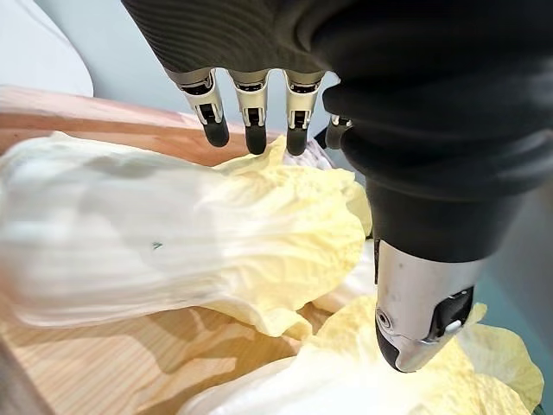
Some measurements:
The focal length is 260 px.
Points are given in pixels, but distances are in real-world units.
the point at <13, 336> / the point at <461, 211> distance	7.2 inches
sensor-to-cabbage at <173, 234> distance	5.3 inches
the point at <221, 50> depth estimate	3.1 inches
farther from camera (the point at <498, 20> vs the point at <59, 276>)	the point at <59, 276>
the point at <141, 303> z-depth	5.0 inches
